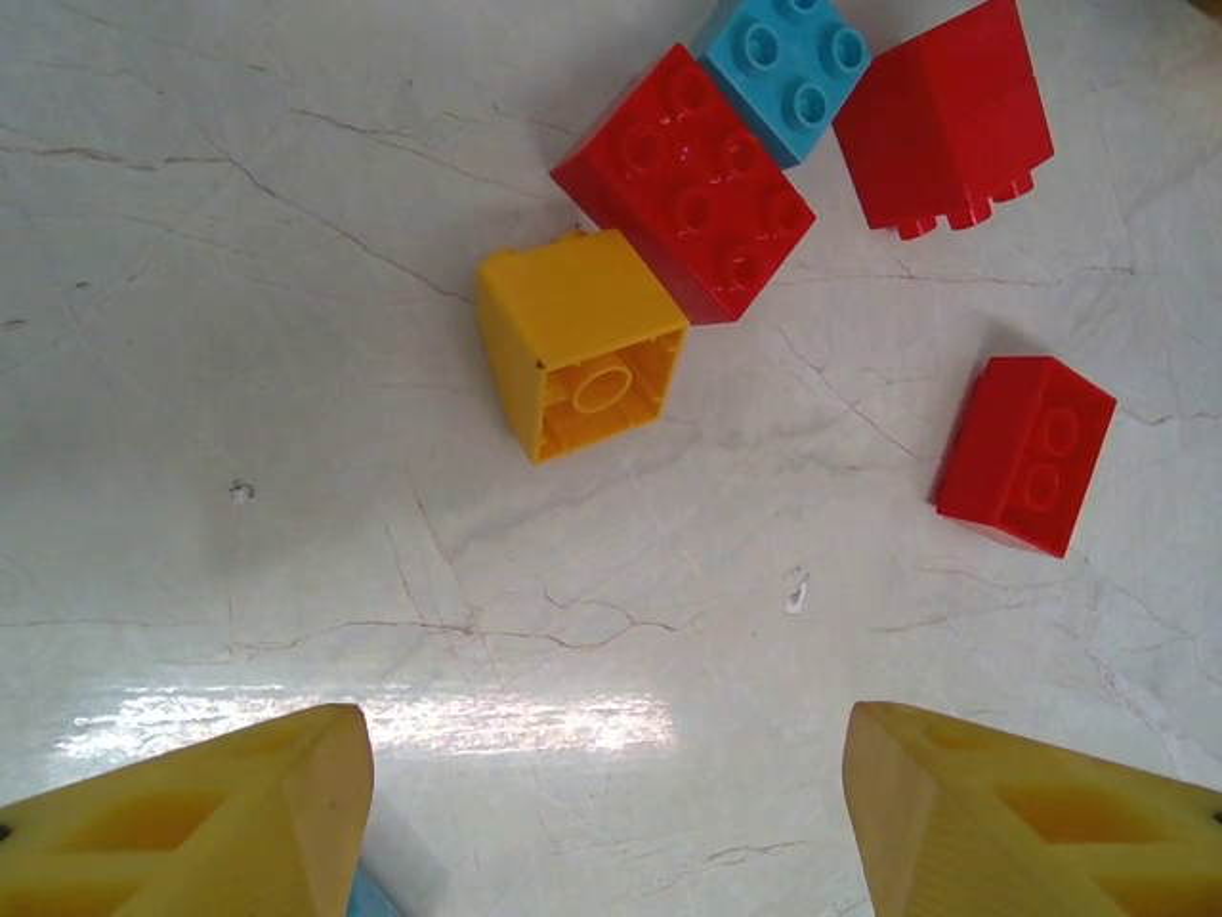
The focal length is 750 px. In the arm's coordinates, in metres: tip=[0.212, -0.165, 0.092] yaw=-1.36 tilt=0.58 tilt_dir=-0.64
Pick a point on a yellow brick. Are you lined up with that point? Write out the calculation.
Yellow brick: at (583, 333)
Spot straight below the gripper: (446, 599)
Gap right in the image ≈ 0.019 m
Gap up in the image ≈ 0.055 m
Image right, in the arm's axes = (cos(yaw), sin(yaw)) = (cos(-1.36), sin(-1.36)) = (0.209, -0.978)
Image up, in the arm's axes = (-sin(yaw), cos(yaw)) = (0.978, 0.209)
Move = gap right × image right + gap up × image up = 0.019 × (0.209, -0.978) + 0.055 × (0.978, 0.209) = (0.058, -0.007) m
Goal = tip + move = (0.212, -0.165) + (0.058, -0.007) = (0.270, -0.172) m
Distance to move = √(0.058² + (-0.007)²) = 0.058 m
Lined up (within 0.02 m)? 0.058 ≥ 0.02, so no
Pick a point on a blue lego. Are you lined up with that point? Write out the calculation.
Blue lego: at (783, 58)
Spot straight below the gripper: (446, 599)
Gap right in the image ≈ 0.068 m
Gap up in the image ≈ 0.114 m
Image right, in the arm's axes = (cos(yaw), sin(yaw)) = (cos(-1.36), sin(-1.36)) = (0.209, -0.978)
Image up, in the arm's axes = (-sin(yaw), cos(yaw)) = (0.978, 0.209)
Move = gap right × image right + gap up × image up = 0.068 × (0.209, -0.978) + 0.114 × (0.978, 0.209) = (0.126, -0.043) m
Goal = tip + move = (0.212, -0.165) + (0.126, -0.043) = (0.338, -0.208) m
Distance to move = √(0.126² + (-0.043)²) = 0.133 m
Lined up (within 0.02 m)? 0.133 ≥ 0.02, so no
